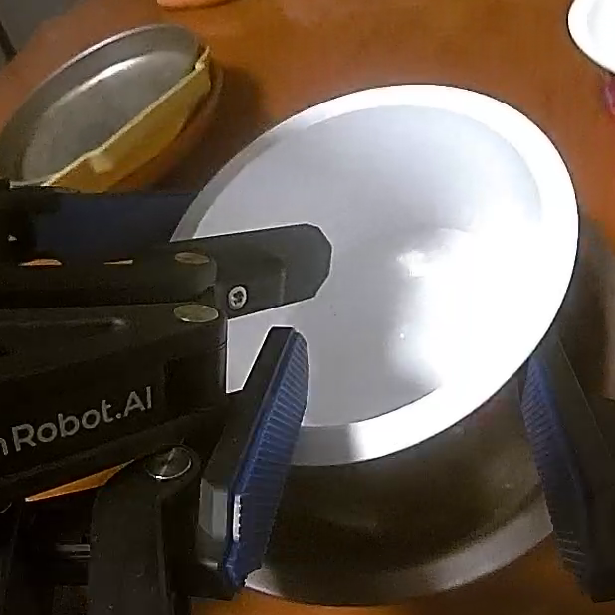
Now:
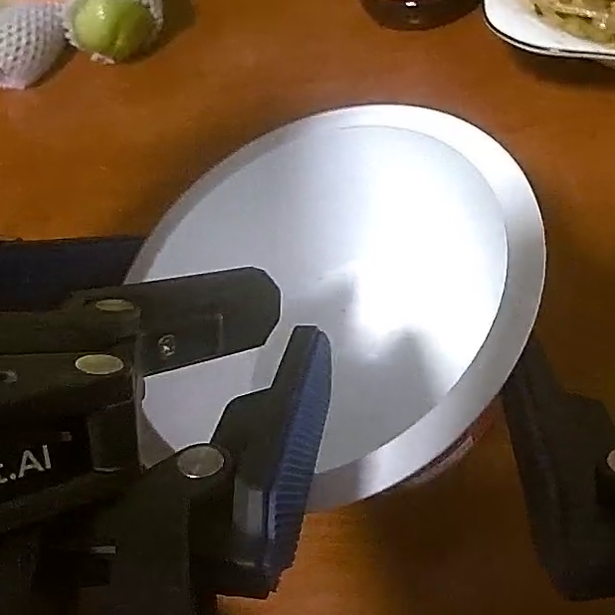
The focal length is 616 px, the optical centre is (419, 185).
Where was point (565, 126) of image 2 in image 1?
out of view
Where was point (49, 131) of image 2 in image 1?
out of view
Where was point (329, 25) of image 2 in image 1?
out of view
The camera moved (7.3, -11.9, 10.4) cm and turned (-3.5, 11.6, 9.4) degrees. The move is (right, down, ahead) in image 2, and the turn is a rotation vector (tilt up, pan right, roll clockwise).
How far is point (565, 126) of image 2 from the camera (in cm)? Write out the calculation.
Match in image 1: out of view, so can't triangulate
Estimated depth ≈ 23.5 cm
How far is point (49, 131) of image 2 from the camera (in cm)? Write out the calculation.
Match in image 1: out of view, so can't triangulate
Estimated depth ≈ 29.8 cm
